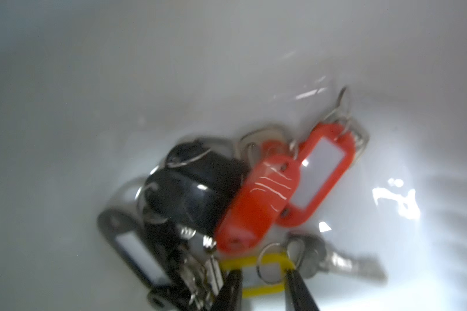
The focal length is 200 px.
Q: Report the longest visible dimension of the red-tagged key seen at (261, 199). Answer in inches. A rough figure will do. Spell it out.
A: two inches
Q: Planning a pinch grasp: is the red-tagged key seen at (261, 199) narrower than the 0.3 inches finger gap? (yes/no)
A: no
